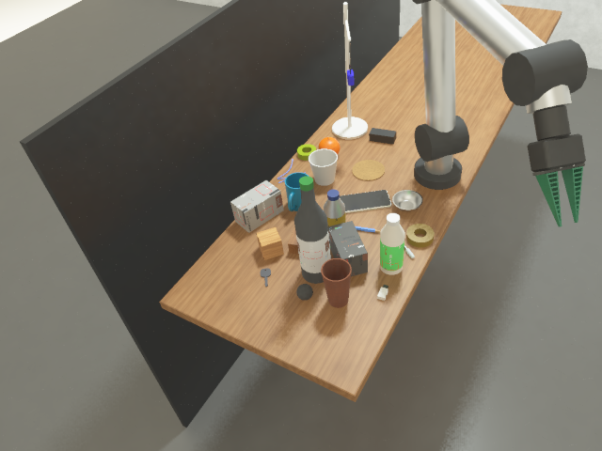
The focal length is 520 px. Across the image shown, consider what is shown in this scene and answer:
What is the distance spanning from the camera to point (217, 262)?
1.378 m

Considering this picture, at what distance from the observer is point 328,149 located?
154.7 cm

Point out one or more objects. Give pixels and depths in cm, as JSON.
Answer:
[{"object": "box", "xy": [257, 206], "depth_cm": 141.2}, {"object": "coaster", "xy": [368, 170], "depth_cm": 158.4}, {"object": "cup", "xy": [326, 172], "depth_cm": 151.3}]

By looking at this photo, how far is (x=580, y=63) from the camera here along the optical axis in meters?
0.974

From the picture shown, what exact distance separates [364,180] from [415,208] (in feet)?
0.672

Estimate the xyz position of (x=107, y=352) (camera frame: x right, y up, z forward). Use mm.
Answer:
(-851, -561, 2295)

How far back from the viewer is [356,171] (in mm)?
1586

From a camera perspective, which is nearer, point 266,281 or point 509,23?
point 509,23

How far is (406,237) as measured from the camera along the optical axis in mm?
1366

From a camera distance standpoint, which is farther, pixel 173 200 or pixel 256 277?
pixel 173 200

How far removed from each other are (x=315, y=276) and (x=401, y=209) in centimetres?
32.6

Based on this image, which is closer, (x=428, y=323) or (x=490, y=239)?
(x=428, y=323)

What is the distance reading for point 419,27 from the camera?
224.6 centimetres

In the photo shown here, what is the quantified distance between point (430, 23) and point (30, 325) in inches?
86.46

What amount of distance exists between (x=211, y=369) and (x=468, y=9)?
1.557 meters

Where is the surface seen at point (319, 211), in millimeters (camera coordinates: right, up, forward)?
(41, 30, 1161)

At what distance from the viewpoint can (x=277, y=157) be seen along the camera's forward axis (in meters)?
1.996

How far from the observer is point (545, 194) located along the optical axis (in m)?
1.018
